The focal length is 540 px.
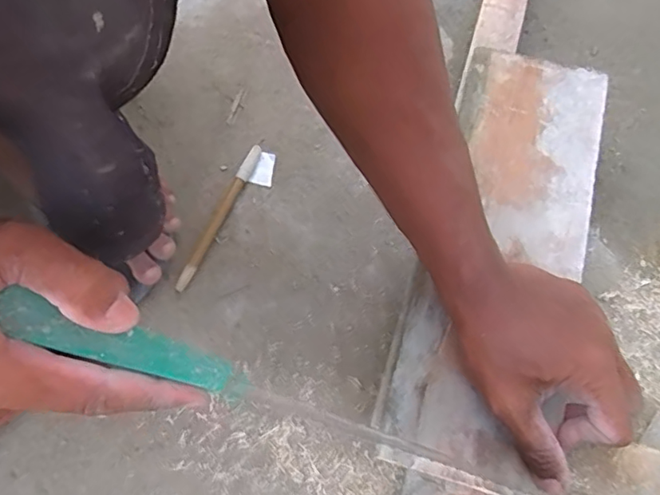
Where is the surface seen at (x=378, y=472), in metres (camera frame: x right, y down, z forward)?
(0.034, 0.159, 0.385)

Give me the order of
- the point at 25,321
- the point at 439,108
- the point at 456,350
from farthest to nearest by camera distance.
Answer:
the point at 456,350 > the point at 439,108 > the point at 25,321

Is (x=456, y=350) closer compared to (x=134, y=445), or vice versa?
(x=456, y=350)

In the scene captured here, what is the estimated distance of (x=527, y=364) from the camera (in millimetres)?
303

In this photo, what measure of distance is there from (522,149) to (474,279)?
0.148 metres

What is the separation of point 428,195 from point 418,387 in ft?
0.414

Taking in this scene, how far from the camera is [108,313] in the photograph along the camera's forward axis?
0.721 ft

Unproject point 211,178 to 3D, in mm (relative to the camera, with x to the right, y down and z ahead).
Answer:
(-106, -62, 486)

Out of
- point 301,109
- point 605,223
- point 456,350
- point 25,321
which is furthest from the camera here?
point 301,109

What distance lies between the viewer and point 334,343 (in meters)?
0.421

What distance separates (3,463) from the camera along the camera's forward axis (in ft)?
1.311

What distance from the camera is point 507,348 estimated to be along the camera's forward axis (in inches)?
12.00

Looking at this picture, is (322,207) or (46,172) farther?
(322,207)

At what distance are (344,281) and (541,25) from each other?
1.037ft

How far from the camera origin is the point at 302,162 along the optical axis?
1.581ft

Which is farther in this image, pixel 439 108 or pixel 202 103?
pixel 202 103

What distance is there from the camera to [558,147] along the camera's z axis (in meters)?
0.404

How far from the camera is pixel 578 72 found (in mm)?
424

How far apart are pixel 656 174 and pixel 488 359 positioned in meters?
0.271

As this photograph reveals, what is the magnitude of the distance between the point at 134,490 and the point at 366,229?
263mm

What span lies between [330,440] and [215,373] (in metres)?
0.190

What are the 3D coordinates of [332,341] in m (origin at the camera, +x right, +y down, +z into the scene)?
(0.002, 0.073, 0.422)

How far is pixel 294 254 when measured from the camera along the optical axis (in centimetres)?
45.0
